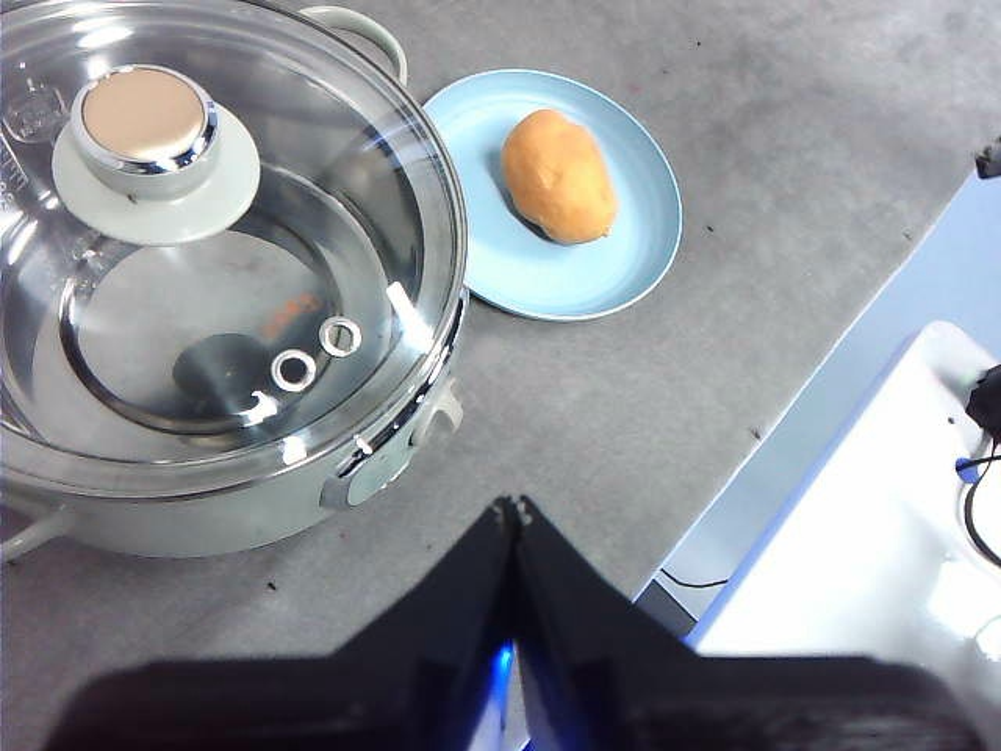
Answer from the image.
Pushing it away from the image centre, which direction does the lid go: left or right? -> Left
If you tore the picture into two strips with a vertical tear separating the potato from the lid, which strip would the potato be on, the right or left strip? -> Right
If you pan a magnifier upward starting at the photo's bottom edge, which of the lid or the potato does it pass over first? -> The lid
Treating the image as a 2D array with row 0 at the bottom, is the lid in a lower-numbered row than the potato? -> Yes
